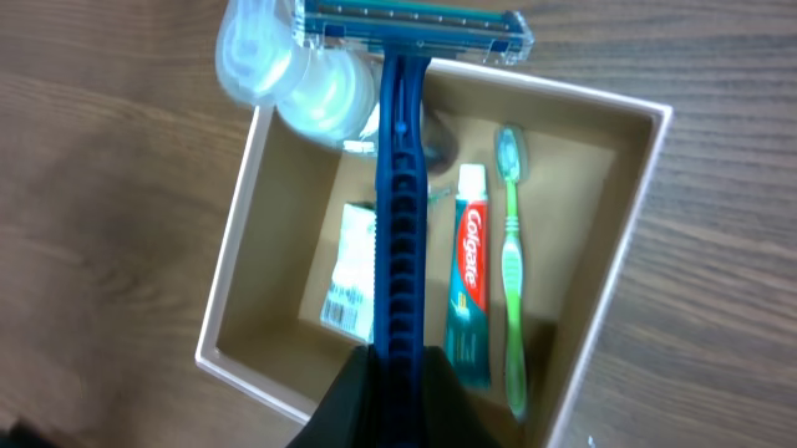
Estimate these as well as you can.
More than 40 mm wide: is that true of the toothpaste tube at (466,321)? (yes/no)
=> no
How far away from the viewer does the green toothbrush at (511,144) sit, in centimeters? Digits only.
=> 25.4
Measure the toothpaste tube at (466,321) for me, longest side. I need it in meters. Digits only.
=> 0.146
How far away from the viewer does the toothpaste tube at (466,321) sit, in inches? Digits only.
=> 10.3
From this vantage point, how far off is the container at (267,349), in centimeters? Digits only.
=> 26.0
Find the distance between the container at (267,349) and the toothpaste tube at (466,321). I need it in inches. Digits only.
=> 5.1
